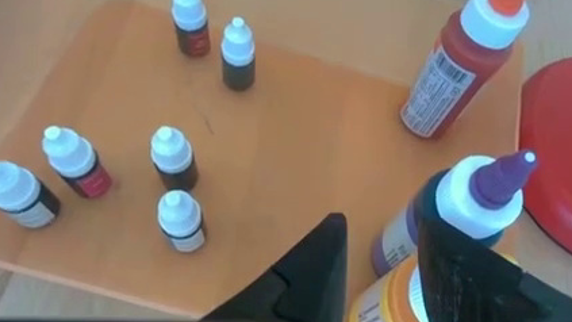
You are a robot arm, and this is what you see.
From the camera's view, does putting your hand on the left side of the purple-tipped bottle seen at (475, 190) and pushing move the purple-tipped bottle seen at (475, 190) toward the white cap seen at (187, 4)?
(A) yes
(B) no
B
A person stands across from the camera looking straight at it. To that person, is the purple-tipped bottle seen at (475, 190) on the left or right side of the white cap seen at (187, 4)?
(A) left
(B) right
A
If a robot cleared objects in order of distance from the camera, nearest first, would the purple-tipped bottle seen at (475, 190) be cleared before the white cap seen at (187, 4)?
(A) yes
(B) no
A
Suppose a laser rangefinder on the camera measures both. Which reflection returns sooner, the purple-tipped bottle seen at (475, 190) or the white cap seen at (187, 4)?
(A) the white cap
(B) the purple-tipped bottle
B
